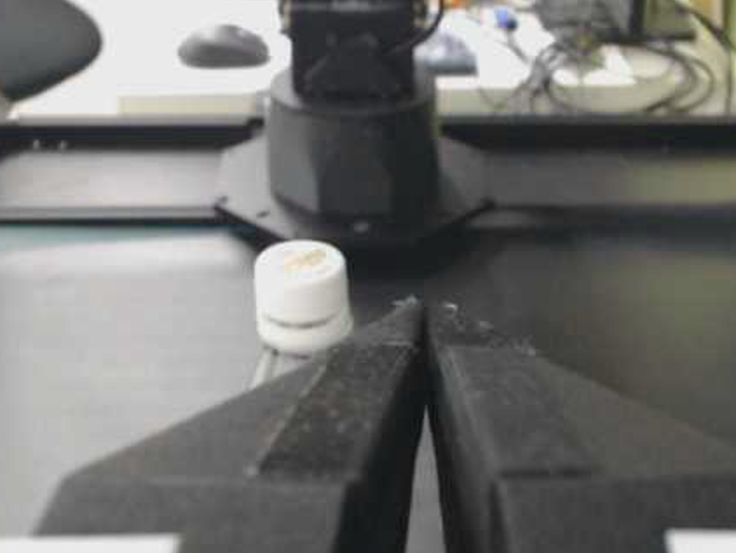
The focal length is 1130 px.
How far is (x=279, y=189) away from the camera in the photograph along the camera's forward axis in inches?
30.26

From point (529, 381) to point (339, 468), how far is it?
1.15 inches

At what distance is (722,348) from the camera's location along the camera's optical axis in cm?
65.7

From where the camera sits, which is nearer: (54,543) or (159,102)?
(54,543)

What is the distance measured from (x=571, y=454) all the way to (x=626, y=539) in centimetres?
1.5

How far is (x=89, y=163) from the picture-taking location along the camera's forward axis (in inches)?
34.44

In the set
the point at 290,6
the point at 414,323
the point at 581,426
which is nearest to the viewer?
the point at 581,426

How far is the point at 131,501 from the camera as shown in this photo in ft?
0.277

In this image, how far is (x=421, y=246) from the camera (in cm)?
75.7

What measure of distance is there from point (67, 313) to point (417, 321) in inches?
22.78

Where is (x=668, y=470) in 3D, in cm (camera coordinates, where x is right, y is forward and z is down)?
(2.4, 8.9, 1.5)

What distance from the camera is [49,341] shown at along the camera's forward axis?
26.20 inches

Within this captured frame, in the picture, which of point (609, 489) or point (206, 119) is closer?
point (609, 489)

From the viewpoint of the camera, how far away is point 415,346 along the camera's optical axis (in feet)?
0.463

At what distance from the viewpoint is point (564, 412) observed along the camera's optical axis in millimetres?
104

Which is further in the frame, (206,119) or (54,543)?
(206,119)

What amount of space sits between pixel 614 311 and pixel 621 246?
87 mm

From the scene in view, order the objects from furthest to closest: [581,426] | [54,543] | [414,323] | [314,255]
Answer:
[314,255], [414,323], [581,426], [54,543]

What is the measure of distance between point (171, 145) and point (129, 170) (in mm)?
51

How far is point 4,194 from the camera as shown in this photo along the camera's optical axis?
82.7cm

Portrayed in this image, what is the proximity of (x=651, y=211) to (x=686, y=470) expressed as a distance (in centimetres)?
74.8

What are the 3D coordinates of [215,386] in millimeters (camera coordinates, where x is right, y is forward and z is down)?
(-84, 627, 60)

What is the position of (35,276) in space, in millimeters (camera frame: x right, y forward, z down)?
(-211, 731, 0)
